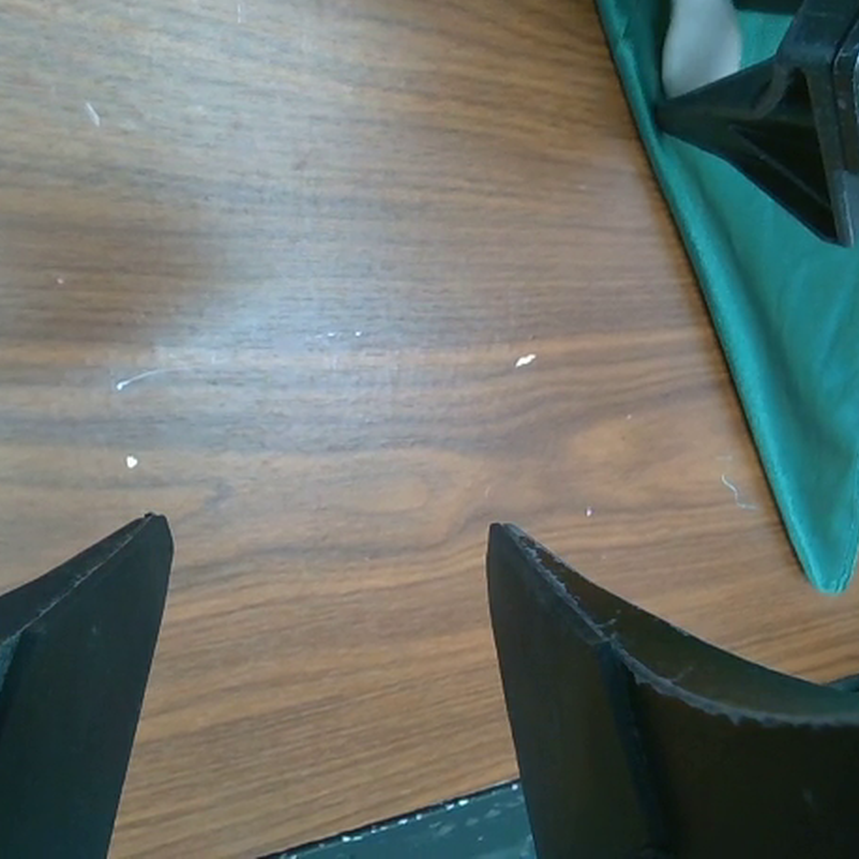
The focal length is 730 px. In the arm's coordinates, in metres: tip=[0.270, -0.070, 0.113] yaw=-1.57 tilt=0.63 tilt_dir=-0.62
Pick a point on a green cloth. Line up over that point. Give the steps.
Green cloth: pixel (811, 316)
Spot straight below the gripper: (213, 390)
Error right in the picture ~ 0.288 m
Error up in the picture ~ 0.002 m
Picture right, in the arm's axes = (cos(yaw), sin(yaw)) = (cos(-1.57), sin(-1.57)) = (0.001, -1.000)
Picture up, in the arm's axes = (-sin(yaw), cos(yaw)) = (1.000, 0.001)
Move = error right * picture right + error up * picture up = 0.288 * (0.001, -1.000) + 0.002 * (1.000, 0.001) = (0.002, -0.288) m
Goal = tip + move = (0.270, -0.070) + (0.002, -0.288) = (0.272, -0.358) m
Distance to move = sqrt(0.002**2 + (-0.288)**2) = 0.288 m
Lined up to begin with (within 0.02 m)? 0.288 >= 0.02, so no
